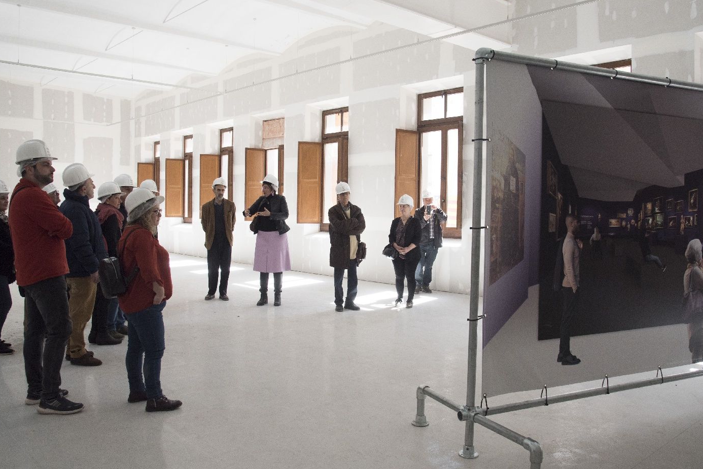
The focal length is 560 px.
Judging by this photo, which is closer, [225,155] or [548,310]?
[548,310]

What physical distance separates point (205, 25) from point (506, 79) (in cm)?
813

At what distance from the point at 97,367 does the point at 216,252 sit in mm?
2854

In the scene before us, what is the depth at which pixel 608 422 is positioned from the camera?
319cm

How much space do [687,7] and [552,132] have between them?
14.5 feet

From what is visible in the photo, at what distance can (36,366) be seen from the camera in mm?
3402

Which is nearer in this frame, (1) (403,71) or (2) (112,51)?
(1) (403,71)

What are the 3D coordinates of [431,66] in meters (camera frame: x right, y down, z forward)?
(1.19, -2.48, 8.20)

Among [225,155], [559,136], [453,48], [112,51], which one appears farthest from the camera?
[225,155]

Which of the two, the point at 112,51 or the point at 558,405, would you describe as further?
the point at 112,51

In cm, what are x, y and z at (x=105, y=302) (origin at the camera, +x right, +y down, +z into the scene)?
(-214, 59, 495)

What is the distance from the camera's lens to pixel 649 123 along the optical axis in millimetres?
2910

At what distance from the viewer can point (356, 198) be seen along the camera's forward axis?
9.42m

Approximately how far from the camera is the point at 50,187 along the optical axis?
5.07 meters

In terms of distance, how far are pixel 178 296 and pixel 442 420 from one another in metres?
5.12

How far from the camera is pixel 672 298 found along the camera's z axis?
3063 millimetres

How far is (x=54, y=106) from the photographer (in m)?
14.8

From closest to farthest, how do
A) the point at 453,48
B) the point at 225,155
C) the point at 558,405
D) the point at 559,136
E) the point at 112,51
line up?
the point at 559,136
the point at 558,405
the point at 453,48
the point at 112,51
the point at 225,155

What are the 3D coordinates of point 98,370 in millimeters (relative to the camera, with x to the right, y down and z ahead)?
(-1851, 996, 4166)

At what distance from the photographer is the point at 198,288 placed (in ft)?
26.9

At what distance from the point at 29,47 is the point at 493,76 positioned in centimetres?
1208

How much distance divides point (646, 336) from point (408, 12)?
478 cm

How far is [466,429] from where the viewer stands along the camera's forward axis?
8.93ft
